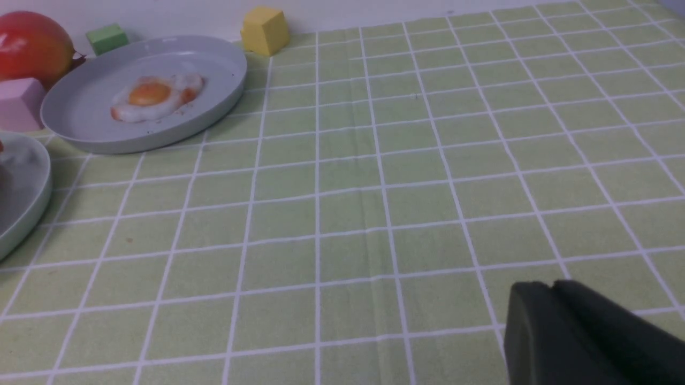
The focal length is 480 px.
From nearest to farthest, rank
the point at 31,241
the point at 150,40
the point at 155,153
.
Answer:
the point at 31,241 < the point at 155,153 < the point at 150,40

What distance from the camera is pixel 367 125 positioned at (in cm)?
40.3

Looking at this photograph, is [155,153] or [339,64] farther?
[339,64]

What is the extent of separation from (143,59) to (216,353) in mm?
372

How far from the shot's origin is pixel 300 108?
43.2 centimetres

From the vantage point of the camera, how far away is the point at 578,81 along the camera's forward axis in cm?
41.9

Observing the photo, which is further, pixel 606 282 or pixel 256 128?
pixel 256 128

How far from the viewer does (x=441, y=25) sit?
522 mm

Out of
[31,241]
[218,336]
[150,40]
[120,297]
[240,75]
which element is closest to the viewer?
[218,336]

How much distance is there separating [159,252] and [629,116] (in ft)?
1.181

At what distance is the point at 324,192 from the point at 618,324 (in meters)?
0.268

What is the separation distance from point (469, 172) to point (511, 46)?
0.194 metres

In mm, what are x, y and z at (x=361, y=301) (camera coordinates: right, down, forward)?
(5, 58, 278)

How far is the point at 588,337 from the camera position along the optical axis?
89 millimetres

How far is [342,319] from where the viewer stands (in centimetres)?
27.0

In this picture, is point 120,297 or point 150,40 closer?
point 120,297

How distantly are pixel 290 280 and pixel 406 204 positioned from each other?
95mm

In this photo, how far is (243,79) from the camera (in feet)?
1.441

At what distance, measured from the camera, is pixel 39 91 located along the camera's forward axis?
0.448 m

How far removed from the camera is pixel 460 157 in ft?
1.185

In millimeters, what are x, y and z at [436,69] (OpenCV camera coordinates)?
(79, -124, 456)

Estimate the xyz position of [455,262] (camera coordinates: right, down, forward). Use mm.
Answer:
(61, 37, 292)

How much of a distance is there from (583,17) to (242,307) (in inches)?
17.70
